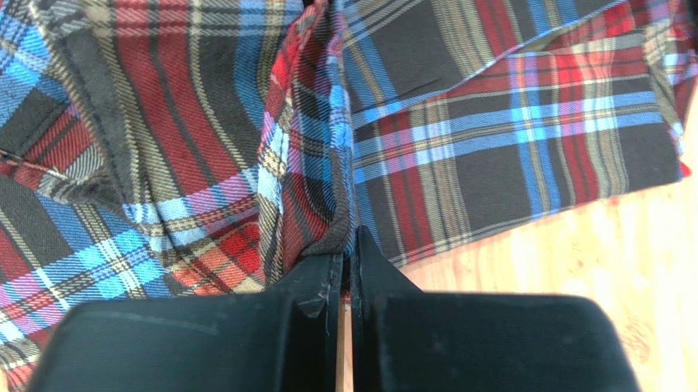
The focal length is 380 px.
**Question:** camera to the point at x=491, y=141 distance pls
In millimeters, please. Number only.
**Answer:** 223

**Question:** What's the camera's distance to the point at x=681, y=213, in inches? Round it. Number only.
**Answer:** 11

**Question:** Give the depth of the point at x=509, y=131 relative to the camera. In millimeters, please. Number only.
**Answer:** 226

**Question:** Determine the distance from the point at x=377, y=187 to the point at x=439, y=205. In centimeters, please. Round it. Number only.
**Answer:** 4

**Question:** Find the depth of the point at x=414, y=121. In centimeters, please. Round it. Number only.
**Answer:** 21

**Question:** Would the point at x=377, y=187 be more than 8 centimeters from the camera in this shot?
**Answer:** Yes.

